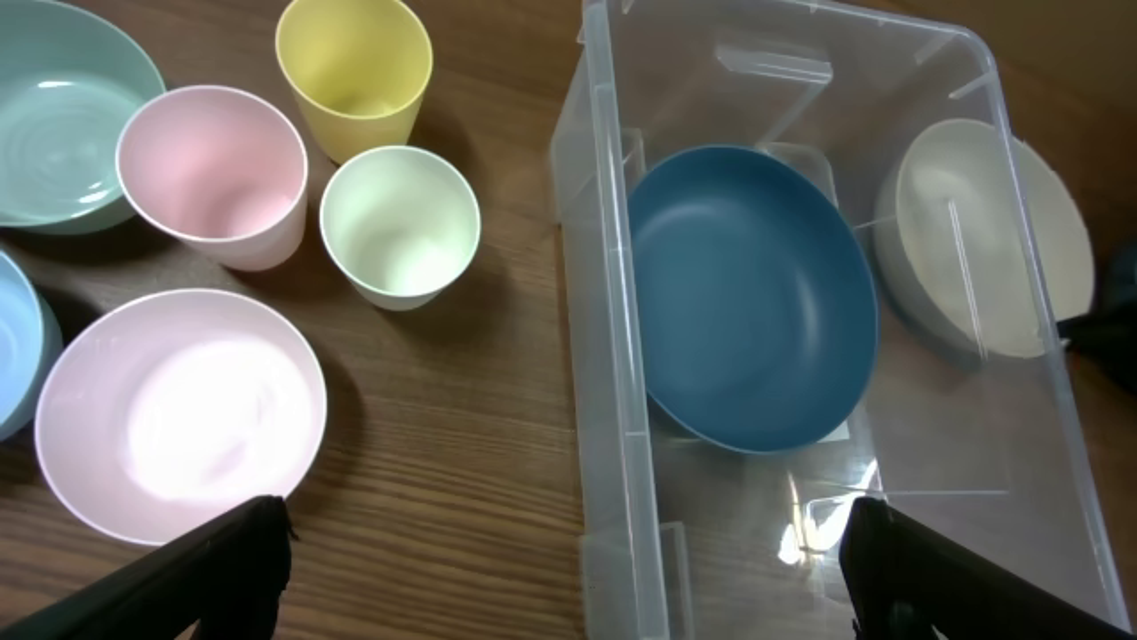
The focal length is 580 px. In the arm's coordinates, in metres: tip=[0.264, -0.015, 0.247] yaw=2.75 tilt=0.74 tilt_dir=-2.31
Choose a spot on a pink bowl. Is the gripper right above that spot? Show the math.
Pink bowl: pixel (180, 409)
Spot straight below the gripper: (437, 473)
Offset right in the picture ≈ -0.136 m
Offset up in the picture ≈ 0.034 m
Picture right, in the arm's axes = (cos(yaw), sin(yaw)) = (cos(2.75), sin(2.75)) = (-0.924, 0.382)
Picture up, in the arm's axes = (-sin(yaw), cos(yaw)) = (-0.382, -0.924)
Move = offset right · picture right + offset up · picture up = -0.136 · (-0.924, 0.382) + 0.034 · (-0.382, -0.924) = (0.113, -0.083) m
New position = tip + move = (0.264, -0.015) + (0.113, -0.083) = (0.377, -0.098) m
Length of the move = √(0.113² + (-0.083)²) = 0.140 m
Lined up (within 0.02 m)? 0.140 ≥ 0.02, so no
